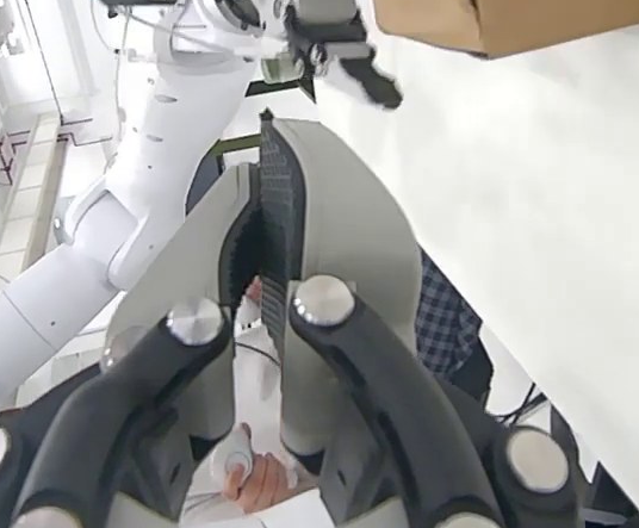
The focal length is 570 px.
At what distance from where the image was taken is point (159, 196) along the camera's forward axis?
52.4 cm

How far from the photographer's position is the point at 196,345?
0.082 m

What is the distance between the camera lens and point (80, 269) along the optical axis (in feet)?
1.867

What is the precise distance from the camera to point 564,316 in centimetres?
36.0

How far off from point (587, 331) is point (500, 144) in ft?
0.402

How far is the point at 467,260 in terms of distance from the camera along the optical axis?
469 mm

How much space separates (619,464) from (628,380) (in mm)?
66

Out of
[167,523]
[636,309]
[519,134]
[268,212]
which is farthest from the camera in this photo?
[519,134]

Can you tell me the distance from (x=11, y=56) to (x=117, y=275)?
21.967ft

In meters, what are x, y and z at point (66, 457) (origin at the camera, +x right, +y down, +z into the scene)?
(-0.029, 0.022, 0.066)

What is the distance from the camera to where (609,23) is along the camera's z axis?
0.214m

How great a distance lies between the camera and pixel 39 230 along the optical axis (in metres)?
5.927

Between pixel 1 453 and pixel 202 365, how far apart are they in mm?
26

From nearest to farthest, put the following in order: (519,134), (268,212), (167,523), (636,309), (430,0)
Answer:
(167,523)
(268,212)
(430,0)
(636,309)
(519,134)

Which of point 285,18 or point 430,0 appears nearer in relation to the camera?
point 430,0

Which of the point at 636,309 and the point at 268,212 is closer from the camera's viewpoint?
the point at 268,212

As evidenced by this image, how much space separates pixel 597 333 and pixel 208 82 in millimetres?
324

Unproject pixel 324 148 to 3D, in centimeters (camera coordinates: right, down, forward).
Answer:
(0.1, -2.1, 10.3)

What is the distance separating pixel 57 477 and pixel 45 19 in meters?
6.650

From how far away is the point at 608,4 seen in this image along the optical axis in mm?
210

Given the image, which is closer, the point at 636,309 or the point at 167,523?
the point at 167,523

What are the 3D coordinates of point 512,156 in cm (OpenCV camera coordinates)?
(12.0, -6.7, 35.6)

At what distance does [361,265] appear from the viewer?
9.7cm
